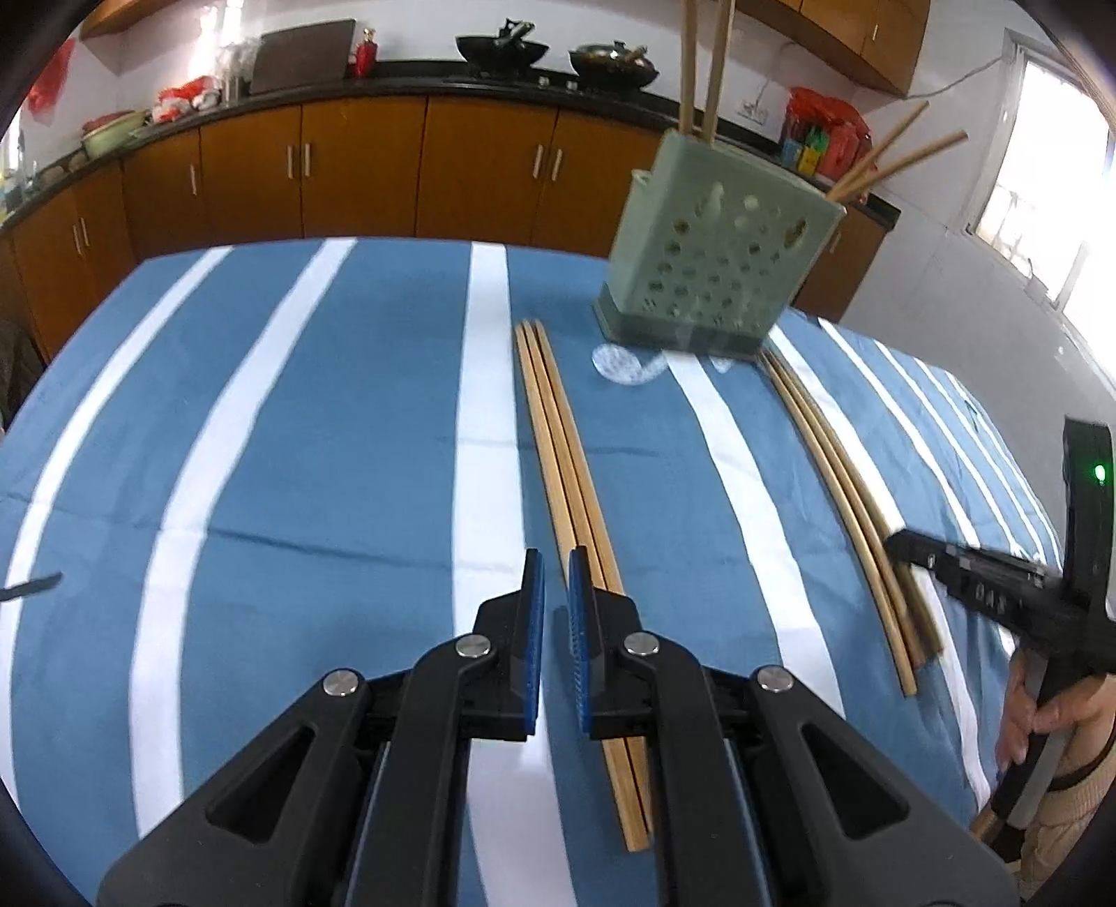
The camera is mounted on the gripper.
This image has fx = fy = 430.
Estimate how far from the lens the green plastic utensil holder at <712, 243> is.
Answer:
22.4 cm.
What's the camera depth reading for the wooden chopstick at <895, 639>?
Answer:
15.9 cm.
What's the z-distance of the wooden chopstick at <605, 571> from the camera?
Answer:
15.9 cm.
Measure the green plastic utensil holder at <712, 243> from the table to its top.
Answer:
13.6 cm.
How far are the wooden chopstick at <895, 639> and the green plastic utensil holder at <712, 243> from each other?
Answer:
24.8 cm.
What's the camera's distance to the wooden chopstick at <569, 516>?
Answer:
17.4 cm.
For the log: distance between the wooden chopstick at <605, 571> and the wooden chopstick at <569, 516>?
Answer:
2.8 cm.
